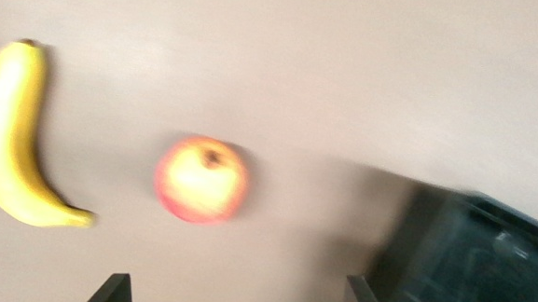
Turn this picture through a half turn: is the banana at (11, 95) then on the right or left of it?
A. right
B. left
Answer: A
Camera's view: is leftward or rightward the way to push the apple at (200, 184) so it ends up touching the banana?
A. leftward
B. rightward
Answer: A
